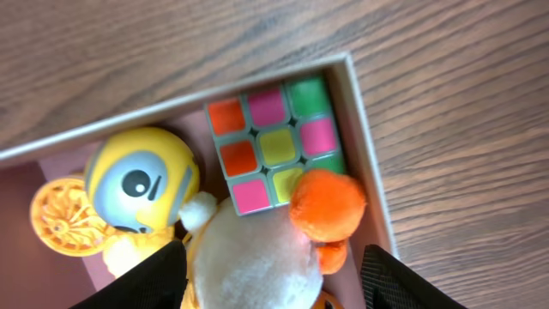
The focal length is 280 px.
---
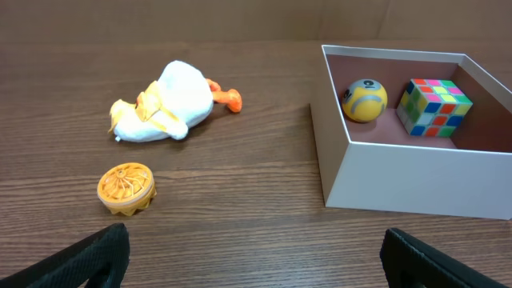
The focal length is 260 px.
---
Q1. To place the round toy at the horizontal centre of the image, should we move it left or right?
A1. Left

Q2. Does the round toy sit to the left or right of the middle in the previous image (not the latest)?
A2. Left

